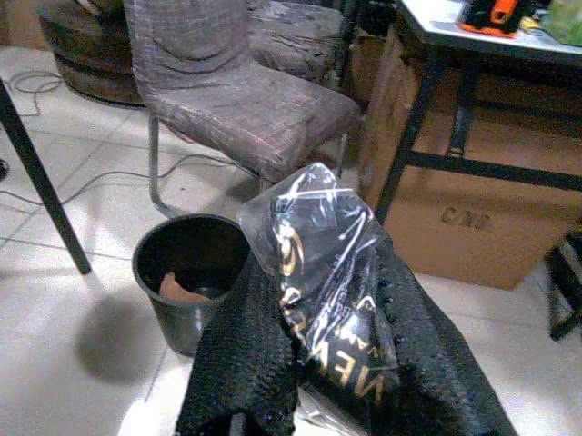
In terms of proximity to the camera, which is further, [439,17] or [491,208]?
[491,208]

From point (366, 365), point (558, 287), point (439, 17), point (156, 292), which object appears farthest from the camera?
point (558, 287)

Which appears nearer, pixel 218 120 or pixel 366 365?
pixel 366 365

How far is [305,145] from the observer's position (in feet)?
2.70

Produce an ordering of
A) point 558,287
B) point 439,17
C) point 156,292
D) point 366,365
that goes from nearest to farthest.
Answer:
point 366,365
point 439,17
point 156,292
point 558,287

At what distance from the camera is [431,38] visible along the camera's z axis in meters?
0.51

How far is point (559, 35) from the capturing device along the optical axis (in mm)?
519

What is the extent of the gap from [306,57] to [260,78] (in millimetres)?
231

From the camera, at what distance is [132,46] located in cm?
85.1

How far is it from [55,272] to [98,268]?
0.342 ft

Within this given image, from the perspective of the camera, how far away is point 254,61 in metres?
1.10

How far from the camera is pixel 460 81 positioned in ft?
2.14

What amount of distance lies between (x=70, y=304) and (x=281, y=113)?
2.269ft

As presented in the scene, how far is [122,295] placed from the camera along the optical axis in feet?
3.04

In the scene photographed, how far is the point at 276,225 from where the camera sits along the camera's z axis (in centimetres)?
7.2

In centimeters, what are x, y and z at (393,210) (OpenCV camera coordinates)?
(25.7, -0.8, 92.9)

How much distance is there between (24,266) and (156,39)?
67.6 centimetres

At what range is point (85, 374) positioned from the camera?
78.6cm

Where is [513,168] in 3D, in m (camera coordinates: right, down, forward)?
(0.411, -0.084, 0.677)

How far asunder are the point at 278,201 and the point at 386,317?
0.03 meters

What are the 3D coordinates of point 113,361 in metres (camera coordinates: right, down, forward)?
(-0.395, 0.327, 0.812)

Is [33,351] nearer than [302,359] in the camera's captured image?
No

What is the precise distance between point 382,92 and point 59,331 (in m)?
1.08
